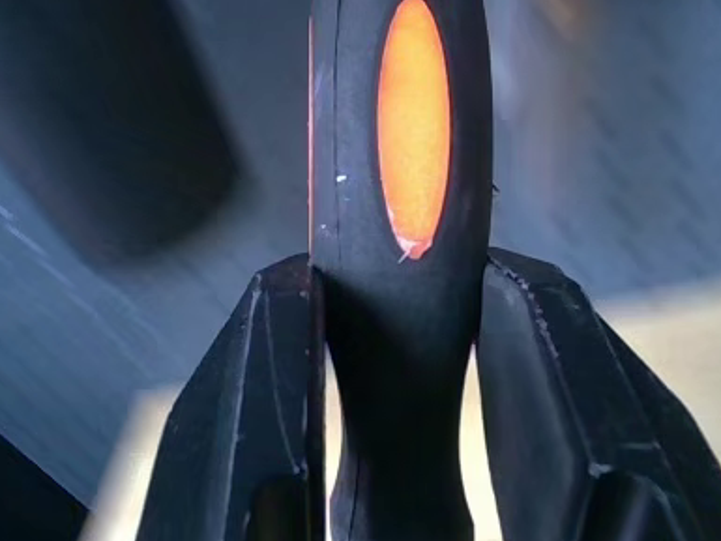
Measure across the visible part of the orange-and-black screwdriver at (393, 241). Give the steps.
Actual size ≈ 2.3 cm
Edge pixels: (311, 241), (487, 241)
Size in the image = 487 − 311 = 176 px
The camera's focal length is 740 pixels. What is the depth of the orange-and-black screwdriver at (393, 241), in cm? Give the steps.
Distance from the camera = focal length × actual size ÷ size in the image = 740 × 2.3 ÷ 176 = 9.7 cm
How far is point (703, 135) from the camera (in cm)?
26.9
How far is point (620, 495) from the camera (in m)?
0.06
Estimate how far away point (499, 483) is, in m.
0.08
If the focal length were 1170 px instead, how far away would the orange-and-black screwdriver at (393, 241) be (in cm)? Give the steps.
Distance from the camera = focal length × actual size ÷ size in the image = 1170 × 2.3 ÷ 176 = 15.3 cm
